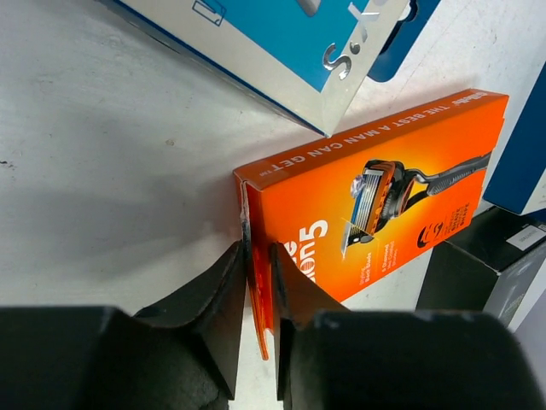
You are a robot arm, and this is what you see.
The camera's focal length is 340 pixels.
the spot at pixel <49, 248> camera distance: 12.8 cm
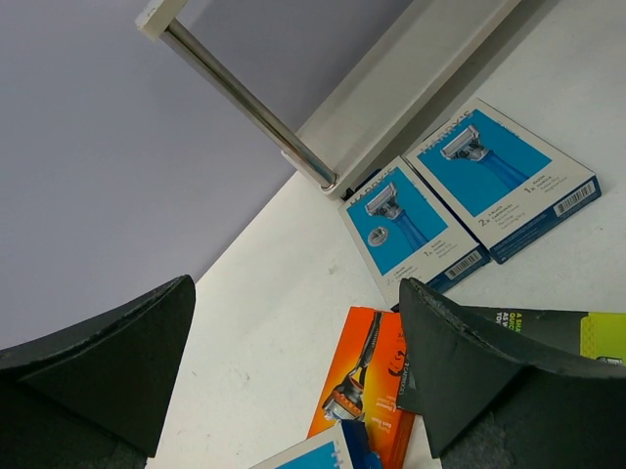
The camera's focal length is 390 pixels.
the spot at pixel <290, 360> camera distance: 50.7 cm
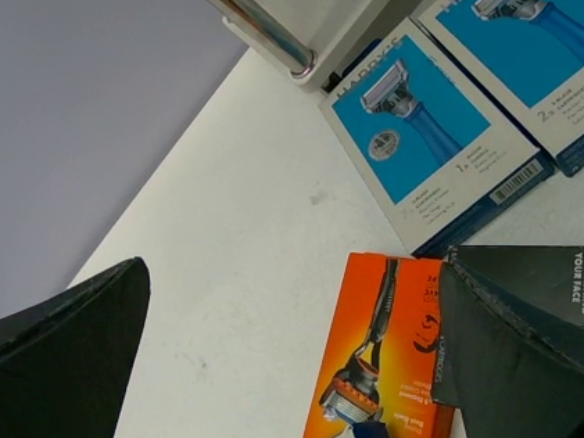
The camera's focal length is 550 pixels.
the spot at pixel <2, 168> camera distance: 62.5 cm
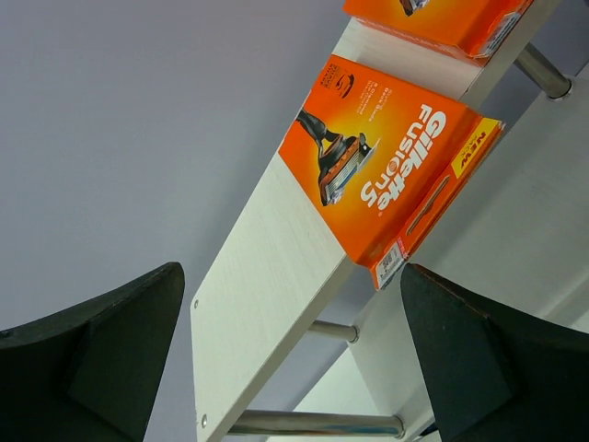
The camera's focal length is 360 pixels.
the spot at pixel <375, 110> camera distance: 23.4 cm
